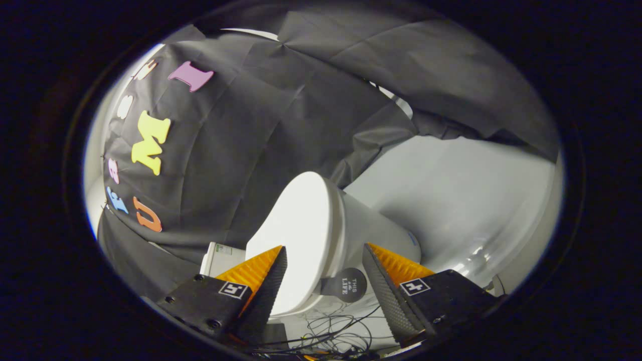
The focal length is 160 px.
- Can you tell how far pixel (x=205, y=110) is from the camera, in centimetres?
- 59.9 centimetres from the camera.
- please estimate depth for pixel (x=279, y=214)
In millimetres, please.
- The camera is 407 millimetres from pixel (x=279, y=214).
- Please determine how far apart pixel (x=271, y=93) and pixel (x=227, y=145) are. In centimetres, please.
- Roughly 40.3 centimetres in a straight line.
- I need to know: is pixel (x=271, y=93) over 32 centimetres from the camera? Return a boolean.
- True
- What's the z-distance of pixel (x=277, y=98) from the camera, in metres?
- 0.713 metres from the camera.
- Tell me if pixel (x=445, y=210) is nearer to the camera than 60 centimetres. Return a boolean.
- True
